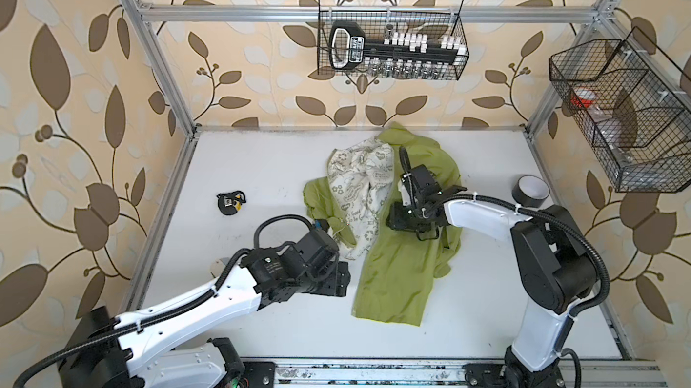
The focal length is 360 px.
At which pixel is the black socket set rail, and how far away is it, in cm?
(393, 54), 86.0 cm
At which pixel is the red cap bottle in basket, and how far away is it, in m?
(584, 97), 0.822 m
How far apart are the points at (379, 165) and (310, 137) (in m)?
0.295
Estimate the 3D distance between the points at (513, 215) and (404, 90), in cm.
66.5
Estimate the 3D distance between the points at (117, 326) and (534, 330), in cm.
61.4
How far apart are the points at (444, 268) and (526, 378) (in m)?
0.272
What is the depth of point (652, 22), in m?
0.799
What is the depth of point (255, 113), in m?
1.219
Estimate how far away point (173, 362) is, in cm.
54.6
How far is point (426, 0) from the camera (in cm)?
91.9
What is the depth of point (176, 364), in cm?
54.9
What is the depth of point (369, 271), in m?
0.911
